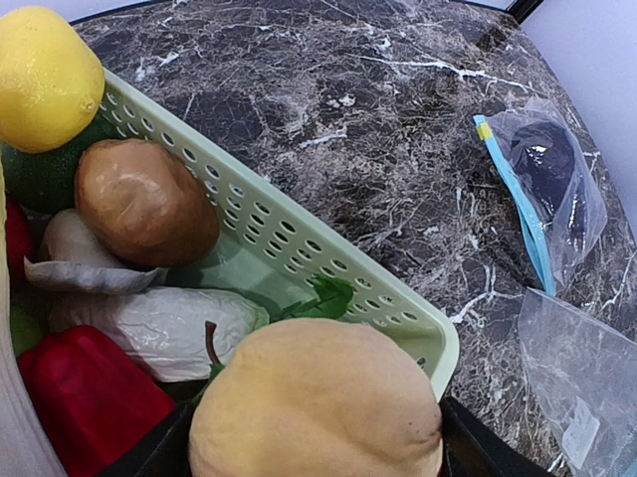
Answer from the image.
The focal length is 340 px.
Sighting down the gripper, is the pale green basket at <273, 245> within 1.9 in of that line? Yes.
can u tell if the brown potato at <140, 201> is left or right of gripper Left.
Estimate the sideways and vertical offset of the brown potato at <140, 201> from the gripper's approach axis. 7 cm left, then 5 cm up.
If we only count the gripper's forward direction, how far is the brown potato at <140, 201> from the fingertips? 6 cm.
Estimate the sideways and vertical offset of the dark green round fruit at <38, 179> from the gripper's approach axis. 15 cm left, then 6 cm up.
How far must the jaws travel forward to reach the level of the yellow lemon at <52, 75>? 5 cm.
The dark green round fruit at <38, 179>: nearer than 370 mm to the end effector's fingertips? Yes.
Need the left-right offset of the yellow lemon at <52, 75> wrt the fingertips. 11 cm left.
